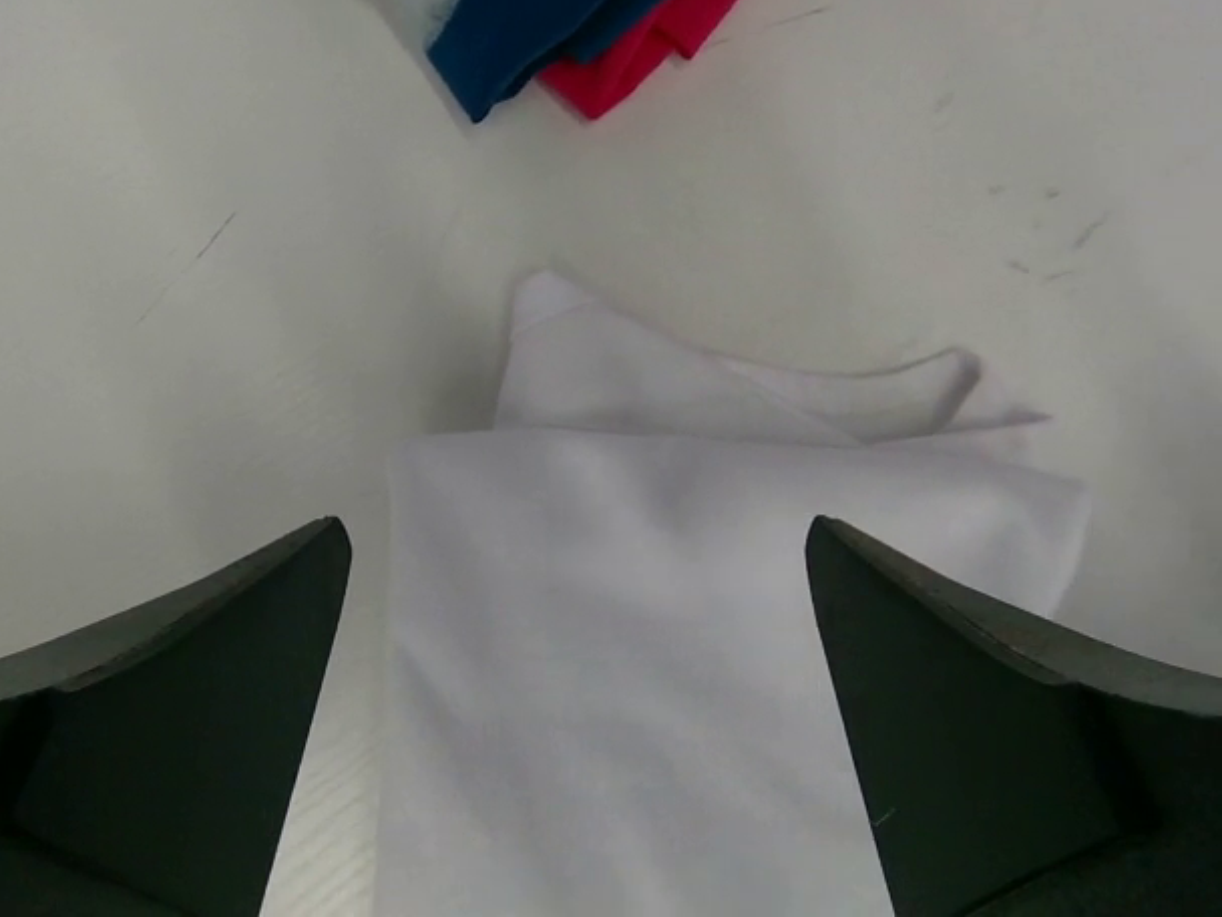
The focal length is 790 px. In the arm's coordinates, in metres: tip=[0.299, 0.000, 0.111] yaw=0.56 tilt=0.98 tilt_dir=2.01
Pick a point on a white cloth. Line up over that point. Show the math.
White cloth: pixel (616, 741)
Spot straight below the gripper: (515, 528)
Offset right in the image ≈ 0.031 m
Offset up in the image ≈ -0.065 m
Image right, in the arm's axes = (cos(yaw), sin(yaw)) = (cos(0.56), sin(0.56)) = (0.847, 0.531)
Image up, in the arm's axes = (-sin(yaw), cos(yaw)) = (-0.531, 0.847)
Move = offset right * image right + offset up * image up = 0.031 * (0.847, 0.531) + (-0.065) * (-0.531, 0.847) = (0.061, -0.039) m
Target = tip + move = (0.299, 0.000) + (0.061, -0.039) = (0.360, -0.039) m
Length of the move = sqrt(0.061^2 + (-0.039)^2) = 0.072 m
Lined up before moving (within 0.02 m)? 0.072 >= 0.02, so no
